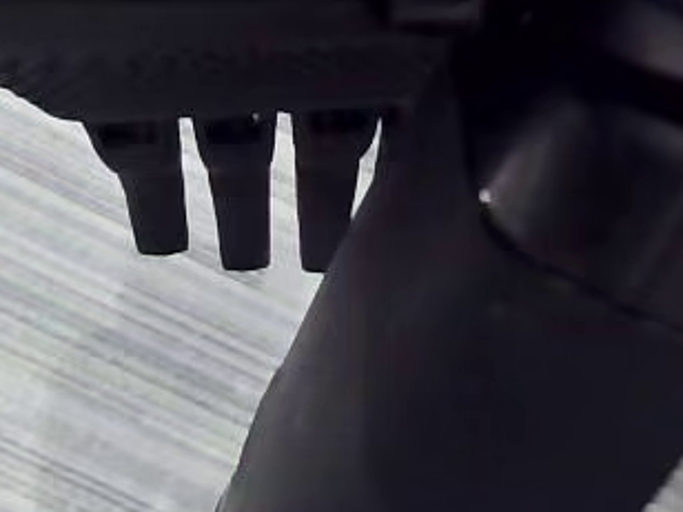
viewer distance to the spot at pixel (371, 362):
52 millimetres
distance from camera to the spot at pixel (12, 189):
560 millimetres
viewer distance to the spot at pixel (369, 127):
116 millimetres
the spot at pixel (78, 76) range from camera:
72 millimetres
